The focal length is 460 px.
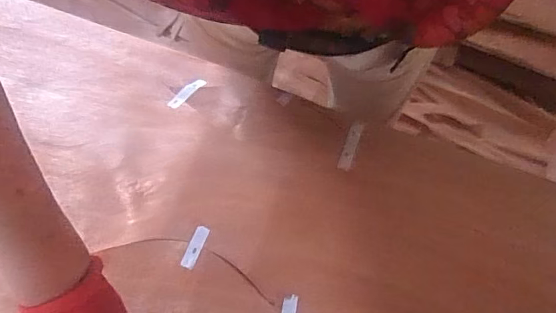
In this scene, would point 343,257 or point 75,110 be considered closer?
point 343,257

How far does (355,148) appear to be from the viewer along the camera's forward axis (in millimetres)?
522

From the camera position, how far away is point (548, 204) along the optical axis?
0.52 meters

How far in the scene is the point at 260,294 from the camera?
44.4cm

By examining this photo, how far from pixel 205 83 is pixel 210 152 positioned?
95 mm

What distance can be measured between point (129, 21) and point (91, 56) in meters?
1.07

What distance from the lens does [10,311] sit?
1.404 ft

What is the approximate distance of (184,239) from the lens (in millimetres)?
460

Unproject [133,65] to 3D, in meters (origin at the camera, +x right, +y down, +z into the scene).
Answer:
(-0.178, -0.112, 0.562)

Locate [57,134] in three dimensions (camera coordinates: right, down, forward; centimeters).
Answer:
(-24.6, -2.5, 50.9)

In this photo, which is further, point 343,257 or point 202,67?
point 202,67

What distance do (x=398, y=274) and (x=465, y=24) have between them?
263mm

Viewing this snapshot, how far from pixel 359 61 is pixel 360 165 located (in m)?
0.20

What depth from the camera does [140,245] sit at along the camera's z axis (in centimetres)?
45.5

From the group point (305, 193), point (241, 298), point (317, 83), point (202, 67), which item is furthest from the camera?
point (317, 83)

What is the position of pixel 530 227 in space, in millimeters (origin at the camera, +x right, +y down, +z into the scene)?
(281, 79, 508)

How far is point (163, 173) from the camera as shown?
0.49 meters

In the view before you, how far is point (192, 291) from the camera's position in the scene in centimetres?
44.3

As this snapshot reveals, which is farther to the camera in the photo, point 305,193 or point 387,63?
point 387,63

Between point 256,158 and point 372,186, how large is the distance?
132mm

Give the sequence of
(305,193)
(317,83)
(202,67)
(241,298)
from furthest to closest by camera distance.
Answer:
1. (317,83)
2. (202,67)
3. (305,193)
4. (241,298)

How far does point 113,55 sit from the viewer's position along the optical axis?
56.7 cm

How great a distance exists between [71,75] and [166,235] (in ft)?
0.79
